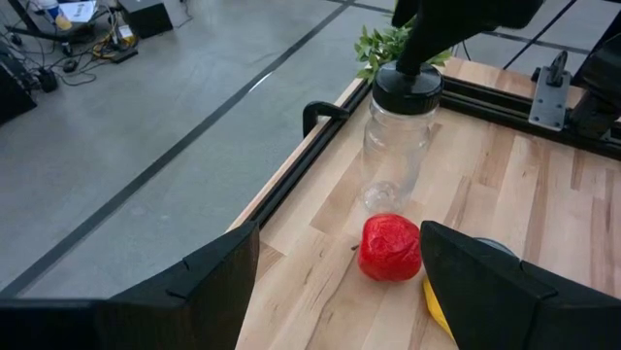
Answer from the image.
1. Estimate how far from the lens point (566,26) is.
About 2.37 m
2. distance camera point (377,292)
About 0.38 m
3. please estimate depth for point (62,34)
About 2.54 m
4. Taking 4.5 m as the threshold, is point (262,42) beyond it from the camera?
No
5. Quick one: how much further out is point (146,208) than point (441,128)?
About 0.98 m
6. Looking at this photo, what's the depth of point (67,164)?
About 1.76 m
